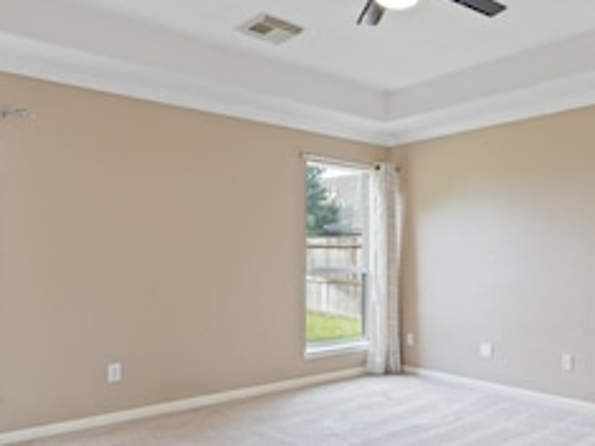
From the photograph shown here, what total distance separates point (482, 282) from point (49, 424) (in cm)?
352

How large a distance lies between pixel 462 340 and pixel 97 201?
325 cm

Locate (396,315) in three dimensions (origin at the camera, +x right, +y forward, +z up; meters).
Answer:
(1.03, 6.20, -0.94)

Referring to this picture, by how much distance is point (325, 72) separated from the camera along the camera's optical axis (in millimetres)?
5476

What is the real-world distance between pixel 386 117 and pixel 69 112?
2.66m

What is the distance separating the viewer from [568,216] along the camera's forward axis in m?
4.74

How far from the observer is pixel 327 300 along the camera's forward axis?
6152mm

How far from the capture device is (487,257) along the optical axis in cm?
544

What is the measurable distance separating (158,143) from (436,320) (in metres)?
2.93

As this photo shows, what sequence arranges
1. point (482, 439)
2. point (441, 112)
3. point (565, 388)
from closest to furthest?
1. point (482, 439)
2. point (565, 388)
3. point (441, 112)

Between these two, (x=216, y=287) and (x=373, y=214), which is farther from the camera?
(x=373, y=214)

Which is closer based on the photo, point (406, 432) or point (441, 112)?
point (406, 432)

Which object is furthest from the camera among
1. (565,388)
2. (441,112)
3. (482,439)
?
(441,112)

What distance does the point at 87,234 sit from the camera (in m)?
4.72

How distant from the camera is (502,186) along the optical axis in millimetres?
5323

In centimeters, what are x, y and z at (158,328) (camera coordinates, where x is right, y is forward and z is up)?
(-98, 498, -81)

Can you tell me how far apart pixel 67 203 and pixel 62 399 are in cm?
132

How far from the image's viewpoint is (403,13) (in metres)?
4.15

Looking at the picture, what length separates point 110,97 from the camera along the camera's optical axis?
4875 mm

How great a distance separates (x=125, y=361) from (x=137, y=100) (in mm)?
1900

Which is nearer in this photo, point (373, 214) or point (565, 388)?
point (565, 388)

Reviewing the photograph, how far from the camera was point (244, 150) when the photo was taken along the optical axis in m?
5.49

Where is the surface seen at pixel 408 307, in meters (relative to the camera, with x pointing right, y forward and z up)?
(1.17, 6.24, -0.87)
